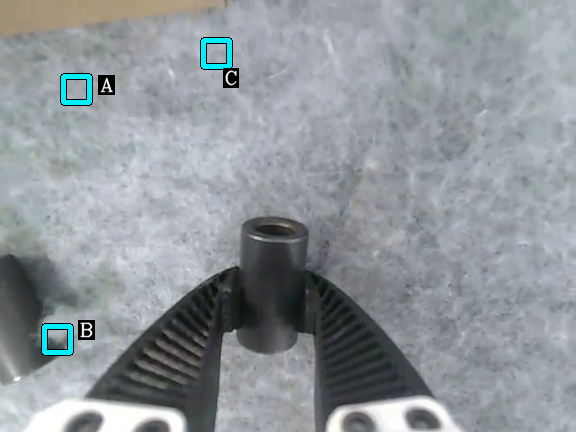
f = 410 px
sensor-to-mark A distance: 12.2 centimeters
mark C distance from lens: 12.0 centimeters
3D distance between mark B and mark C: 10.4 centimeters
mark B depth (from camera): 13.4 centimeters
